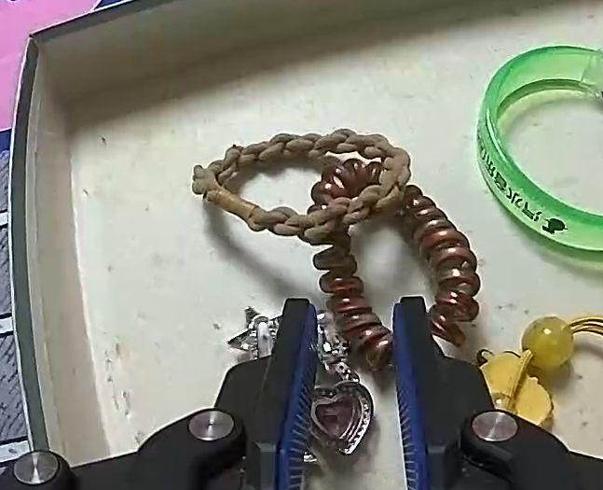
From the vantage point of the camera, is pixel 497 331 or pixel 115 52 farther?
pixel 115 52

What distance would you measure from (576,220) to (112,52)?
0.157m

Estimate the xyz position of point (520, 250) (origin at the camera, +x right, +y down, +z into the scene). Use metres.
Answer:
(0.063, 0.003, 0.158)

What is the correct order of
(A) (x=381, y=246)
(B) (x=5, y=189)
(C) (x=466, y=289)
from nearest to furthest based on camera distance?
(C) (x=466, y=289) < (A) (x=381, y=246) < (B) (x=5, y=189)

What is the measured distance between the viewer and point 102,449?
0.140 metres

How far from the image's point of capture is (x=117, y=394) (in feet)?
0.489

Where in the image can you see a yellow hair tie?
(594,371)

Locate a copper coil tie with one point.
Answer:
[351, 212]

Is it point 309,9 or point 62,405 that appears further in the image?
point 309,9

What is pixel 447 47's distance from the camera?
0.648 feet

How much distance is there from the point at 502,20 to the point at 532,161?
0.227ft

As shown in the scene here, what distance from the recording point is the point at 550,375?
0.139m

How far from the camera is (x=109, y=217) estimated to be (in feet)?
0.573

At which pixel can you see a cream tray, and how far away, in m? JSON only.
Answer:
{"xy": [351, 16], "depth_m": 0.196}

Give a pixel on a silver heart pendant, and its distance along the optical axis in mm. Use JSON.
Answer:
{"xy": [342, 413], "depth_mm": 138}

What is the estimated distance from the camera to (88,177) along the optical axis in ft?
0.597

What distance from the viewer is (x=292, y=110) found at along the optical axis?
0.188 m

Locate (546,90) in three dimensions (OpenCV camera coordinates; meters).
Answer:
(0.086, -0.053, 0.184)

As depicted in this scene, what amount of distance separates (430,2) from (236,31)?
0.074m

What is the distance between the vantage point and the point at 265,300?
0.159 m

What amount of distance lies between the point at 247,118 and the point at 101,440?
0.365 feet
